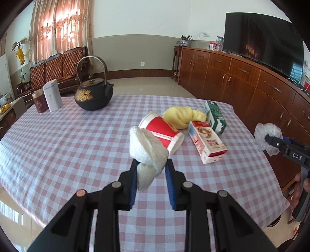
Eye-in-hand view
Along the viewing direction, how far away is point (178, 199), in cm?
6.5 centimeters

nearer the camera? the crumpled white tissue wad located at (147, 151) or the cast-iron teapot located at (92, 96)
The crumpled white tissue wad

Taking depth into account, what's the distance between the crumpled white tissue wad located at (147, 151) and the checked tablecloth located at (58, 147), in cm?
28.2 centimeters

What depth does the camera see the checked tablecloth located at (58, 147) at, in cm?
24.1 centimeters

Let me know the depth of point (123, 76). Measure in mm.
2315 millimeters

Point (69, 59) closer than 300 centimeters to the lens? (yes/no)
Yes

